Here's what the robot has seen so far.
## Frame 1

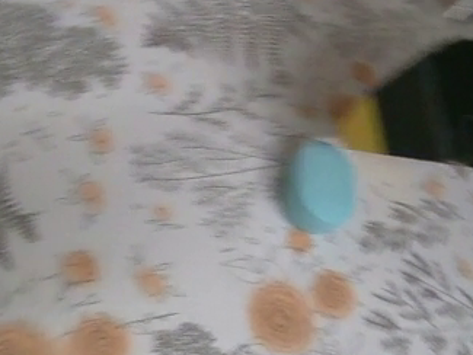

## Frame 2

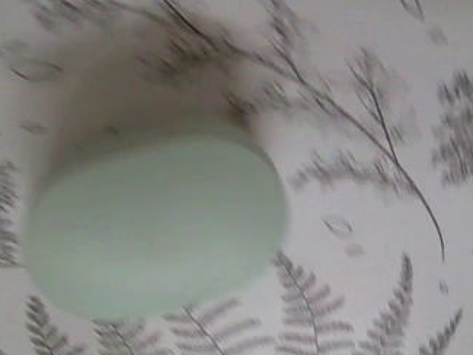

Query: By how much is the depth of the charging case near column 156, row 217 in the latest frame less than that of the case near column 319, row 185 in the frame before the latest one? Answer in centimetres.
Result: 22
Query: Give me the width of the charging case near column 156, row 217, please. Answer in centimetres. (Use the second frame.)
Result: 6
